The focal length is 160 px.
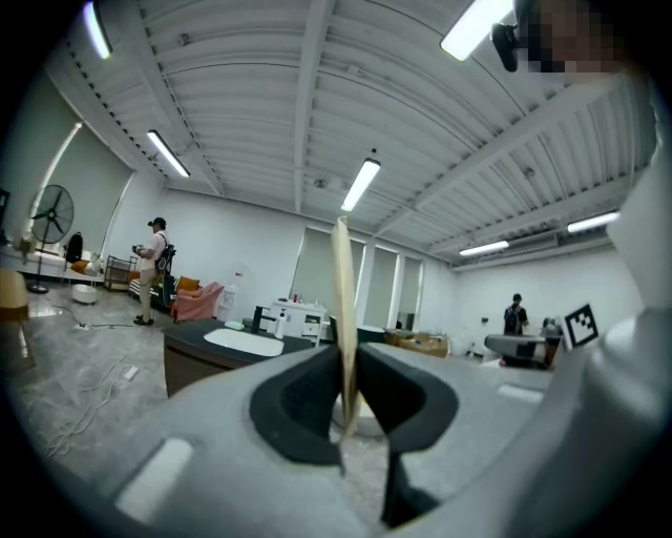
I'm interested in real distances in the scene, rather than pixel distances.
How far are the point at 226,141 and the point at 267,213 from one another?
186.3 cm

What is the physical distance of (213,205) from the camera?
3019 mm

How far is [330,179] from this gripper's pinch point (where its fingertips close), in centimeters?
230.7

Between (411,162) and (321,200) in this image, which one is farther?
(321,200)

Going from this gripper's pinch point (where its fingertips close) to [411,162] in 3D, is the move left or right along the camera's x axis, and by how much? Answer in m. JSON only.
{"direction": "right", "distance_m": 0.857}

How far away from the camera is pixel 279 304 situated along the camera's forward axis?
2724mm

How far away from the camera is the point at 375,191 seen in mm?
2280

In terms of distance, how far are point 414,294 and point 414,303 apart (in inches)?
9.62

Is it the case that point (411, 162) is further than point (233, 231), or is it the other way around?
point (233, 231)

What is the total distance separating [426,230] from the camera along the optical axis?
11.551 feet

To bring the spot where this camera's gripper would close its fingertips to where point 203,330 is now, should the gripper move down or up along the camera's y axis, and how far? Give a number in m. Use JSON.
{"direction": "down", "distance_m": 0.322}

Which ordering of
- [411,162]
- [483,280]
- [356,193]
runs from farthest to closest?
[483,280] → [356,193] → [411,162]

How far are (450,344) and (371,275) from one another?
280.7 cm

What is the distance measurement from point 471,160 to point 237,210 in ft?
14.56

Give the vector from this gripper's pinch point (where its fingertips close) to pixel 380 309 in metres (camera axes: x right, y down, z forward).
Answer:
(0.898, 1.056, 3.867)

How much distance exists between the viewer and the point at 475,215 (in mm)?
2476

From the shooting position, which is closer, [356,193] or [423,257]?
[356,193]

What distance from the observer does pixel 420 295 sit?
4.30m

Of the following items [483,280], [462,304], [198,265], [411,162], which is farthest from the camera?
[462,304]

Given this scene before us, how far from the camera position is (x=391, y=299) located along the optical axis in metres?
4.11

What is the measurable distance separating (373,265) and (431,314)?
235.4 centimetres

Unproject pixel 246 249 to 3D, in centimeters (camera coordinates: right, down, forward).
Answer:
(-220.3, -38.0, 317.0)

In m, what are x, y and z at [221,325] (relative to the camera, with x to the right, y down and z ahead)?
(-0.869, 0.409, 0.904)

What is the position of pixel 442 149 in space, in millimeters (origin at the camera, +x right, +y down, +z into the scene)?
(1158, -1401, 1466)

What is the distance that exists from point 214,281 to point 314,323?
236.5 centimetres

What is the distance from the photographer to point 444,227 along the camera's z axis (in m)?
3.16

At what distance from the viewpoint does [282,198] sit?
3.23m
